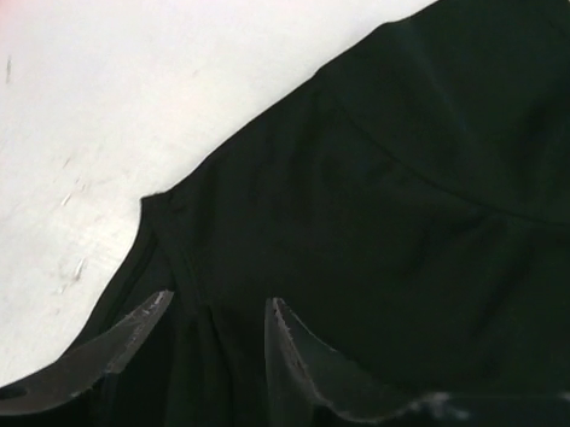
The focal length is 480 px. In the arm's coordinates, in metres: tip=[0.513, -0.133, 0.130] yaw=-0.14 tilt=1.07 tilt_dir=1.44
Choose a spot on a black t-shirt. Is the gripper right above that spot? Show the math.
Black t-shirt: pixel (423, 198)
Where the gripper would land: (232, 320)
Error right in the image ≈ 0.102 m
Error up in the image ≈ 0.065 m
Image right, in the arm's axes = (cos(yaw), sin(yaw)) = (cos(-0.14), sin(-0.14)) = (0.990, -0.140)
Image up, in the arm's axes = (-sin(yaw), cos(yaw)) = (0.140, 0.990)
Move = error right × image right + error up × image up = 0.102 × (0.990, -0.140) + 0.065 × (0.140, 0.990) = (0.110, 0.050) m
New position = tip + move = (0.513, -0.133) + (0.110, 0.050) = (0.623, -0.083) m
Length of the move = √(0.110² + 0.050²) = 0.121 m
Lined up (within 0.02 m)? 0.121 ≥ 0.02, so no
